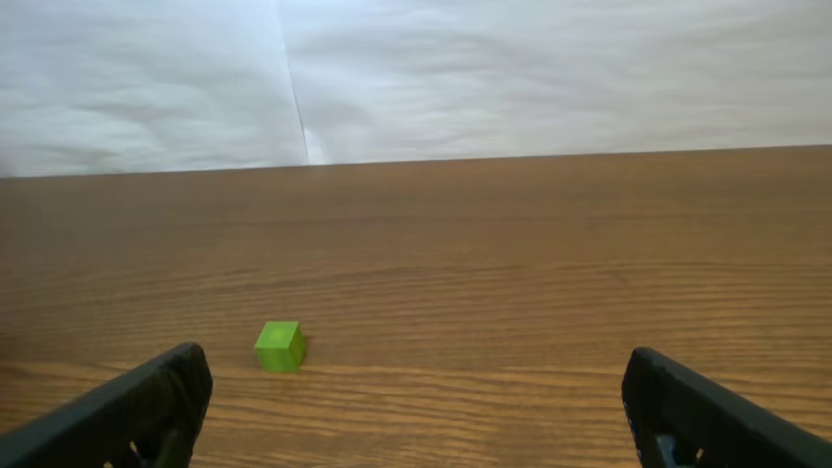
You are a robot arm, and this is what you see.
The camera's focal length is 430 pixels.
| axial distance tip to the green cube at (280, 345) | 139 mm |
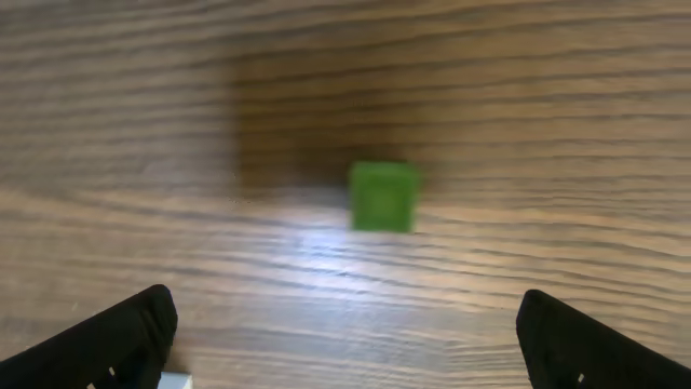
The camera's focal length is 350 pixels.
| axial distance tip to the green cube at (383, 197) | 57 mm |
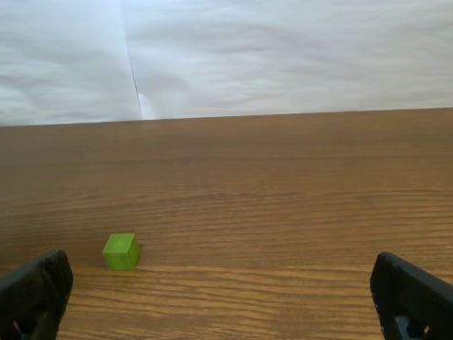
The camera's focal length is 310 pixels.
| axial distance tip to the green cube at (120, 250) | 139 mm |
